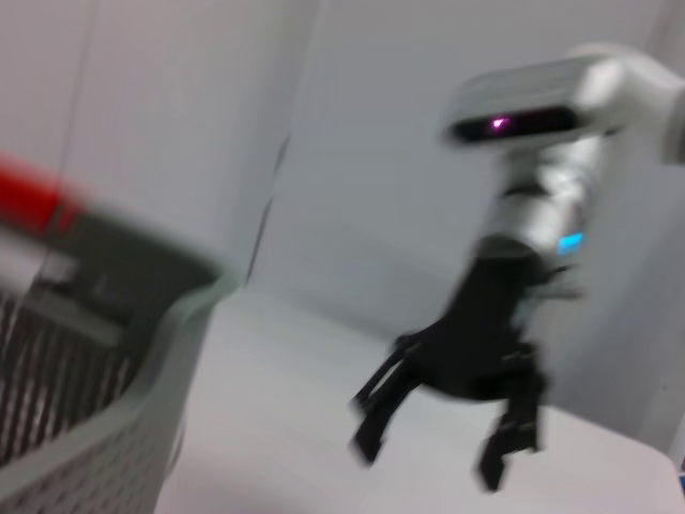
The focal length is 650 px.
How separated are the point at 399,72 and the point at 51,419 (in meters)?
0.603

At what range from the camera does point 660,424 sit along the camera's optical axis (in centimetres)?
82.1

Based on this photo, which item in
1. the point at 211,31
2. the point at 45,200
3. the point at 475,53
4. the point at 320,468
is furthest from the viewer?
the point at 475,53

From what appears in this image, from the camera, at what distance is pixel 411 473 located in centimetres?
54.1

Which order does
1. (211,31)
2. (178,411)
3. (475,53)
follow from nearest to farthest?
(178,411) < (211,31) < (475,53)

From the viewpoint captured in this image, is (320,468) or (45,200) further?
(320,468)

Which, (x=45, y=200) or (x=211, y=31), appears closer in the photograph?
(x=45, y=200)

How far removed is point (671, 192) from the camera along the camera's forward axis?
761mm

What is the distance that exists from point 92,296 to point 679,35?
2.247ft

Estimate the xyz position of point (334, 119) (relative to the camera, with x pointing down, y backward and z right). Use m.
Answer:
(-0.187, -0.858, -0.001)

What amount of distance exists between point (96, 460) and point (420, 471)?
363mm

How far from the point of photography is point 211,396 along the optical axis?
55.9 centimetres

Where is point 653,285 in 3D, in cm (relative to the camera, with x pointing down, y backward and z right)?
(2.9, -78.4, 37.9)

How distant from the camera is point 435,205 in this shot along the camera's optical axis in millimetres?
840

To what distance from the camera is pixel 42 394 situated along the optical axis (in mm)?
379

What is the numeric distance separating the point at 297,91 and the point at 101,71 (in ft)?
1.186

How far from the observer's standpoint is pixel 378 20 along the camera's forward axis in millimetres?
819

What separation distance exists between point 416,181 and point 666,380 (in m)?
0.389

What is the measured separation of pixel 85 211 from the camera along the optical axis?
1.164 ft

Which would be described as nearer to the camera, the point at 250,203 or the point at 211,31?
the point at 211,31

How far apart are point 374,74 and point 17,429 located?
1.989ft

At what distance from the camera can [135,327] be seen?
352mm

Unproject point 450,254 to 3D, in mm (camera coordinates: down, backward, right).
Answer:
(-9, -846, 149)
